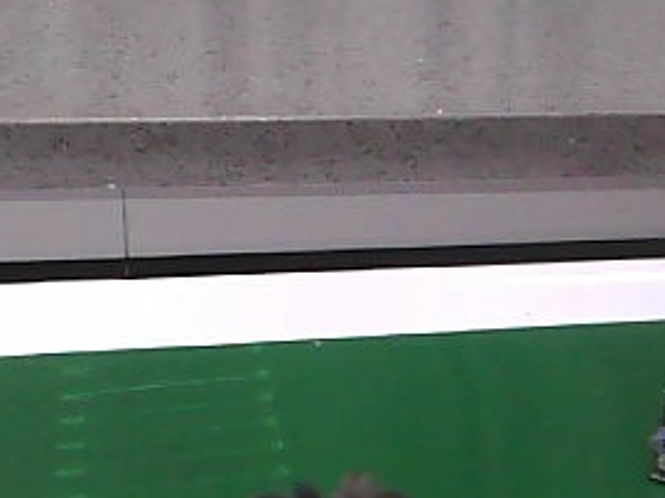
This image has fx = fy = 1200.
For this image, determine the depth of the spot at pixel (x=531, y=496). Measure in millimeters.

416 millimeters

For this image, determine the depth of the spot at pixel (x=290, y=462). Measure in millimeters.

429 millimeters

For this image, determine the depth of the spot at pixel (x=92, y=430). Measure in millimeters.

439 millimeters

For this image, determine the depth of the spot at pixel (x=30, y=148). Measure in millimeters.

623 millimeters

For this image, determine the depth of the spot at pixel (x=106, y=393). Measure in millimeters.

461 millimeters

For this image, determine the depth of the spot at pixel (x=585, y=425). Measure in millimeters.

452 millimeters

